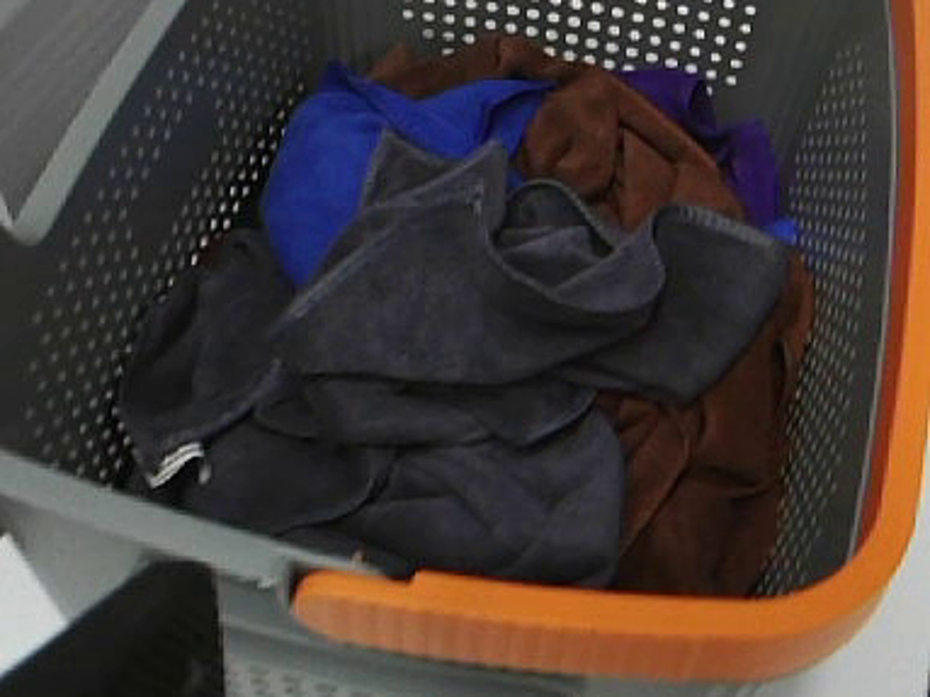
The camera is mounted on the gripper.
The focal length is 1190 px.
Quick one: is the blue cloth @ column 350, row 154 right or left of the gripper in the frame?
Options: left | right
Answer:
left
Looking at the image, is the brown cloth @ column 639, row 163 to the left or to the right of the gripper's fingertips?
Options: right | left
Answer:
right
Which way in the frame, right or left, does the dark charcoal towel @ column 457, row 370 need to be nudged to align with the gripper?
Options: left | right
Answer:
right
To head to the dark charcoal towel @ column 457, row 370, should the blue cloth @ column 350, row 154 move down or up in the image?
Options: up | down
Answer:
down
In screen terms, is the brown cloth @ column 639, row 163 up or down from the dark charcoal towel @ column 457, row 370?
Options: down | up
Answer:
up
